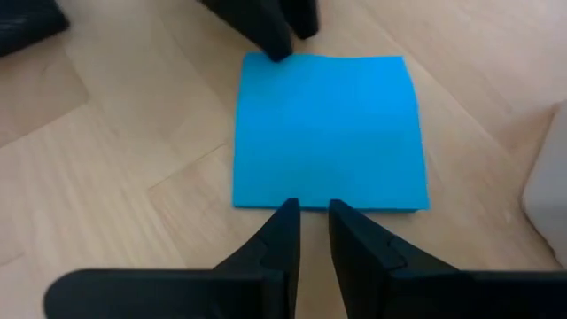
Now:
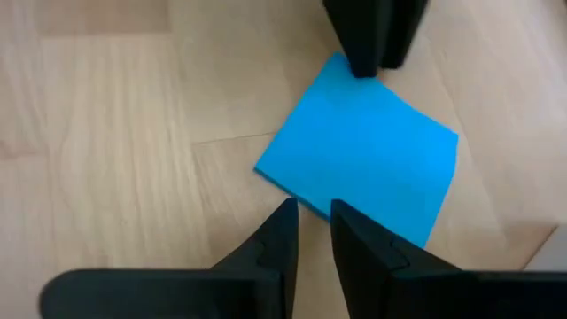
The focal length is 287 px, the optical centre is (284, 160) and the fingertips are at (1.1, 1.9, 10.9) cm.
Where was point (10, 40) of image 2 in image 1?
out of view
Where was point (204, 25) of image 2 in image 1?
[118, 78]
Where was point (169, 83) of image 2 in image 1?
[106, 144]
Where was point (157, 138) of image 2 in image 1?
[113, 199]
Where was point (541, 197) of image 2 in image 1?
[527, 86]
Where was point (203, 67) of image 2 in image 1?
[131, 116]
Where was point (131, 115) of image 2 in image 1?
[83, 188]
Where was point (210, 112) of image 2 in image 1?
[153, 154]
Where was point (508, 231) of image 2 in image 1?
[503, 136]
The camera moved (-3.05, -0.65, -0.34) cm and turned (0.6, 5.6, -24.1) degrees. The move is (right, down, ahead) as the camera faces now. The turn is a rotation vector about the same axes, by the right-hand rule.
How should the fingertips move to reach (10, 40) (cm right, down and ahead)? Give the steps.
Same point in image 1: out of view, so can't triangulate
Depth ≈ 10.4 cm
Right of the camera = (x - centre x) × depth / focal length = (10 - 284) × 10.4 / 287 = -9.9 cm
Down from the camera = (y - centre y) × depth / focal length = (40 - 160) × 10.4 / 287 = -4.3 cm
Offset = (right, down, depth) - fingertips = (-9.9, -4.3, 10.4) - (1.1, 1.9, 10.9) = (-11.0, -6.2, -0.5) cm
Between the fingers? no
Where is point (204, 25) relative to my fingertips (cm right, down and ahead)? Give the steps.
Same point in image 1: (118, 78)
Lens distortion: small
Corrected for the turn = (118, 78) rotated by (-0.6, -5.6, 24.1) degrees = (131, 7)
Shift in x = 131 - 204 = -73 px
Pixels from centre = 131 - 284 = -153 px
Depth = (focal length × move right - pixels from centre × move ahead) / shift = (287 × (-3.05) - (-153) × (-0.34)) / (-73) = (-875.35 - 52.02) / (-73) = -927.37 / (-73) = 12.7 cm
Right of the camera = (x - centre x) × depth / focal length = (204 - 284) × 12.7 / 287 = -3.5 cm
Down from the camera = (y - centre y) × depth / focal length = (25 - 160) × 12.7 / 287 = -6.0 cm
Offset = (right, down, depth) - fingertips = (-3.5, -6.0, 12.7) - (1.1, 1.9, 10.9) = (-4.6, -7.9, 1.8) cm
Between the fingers? no
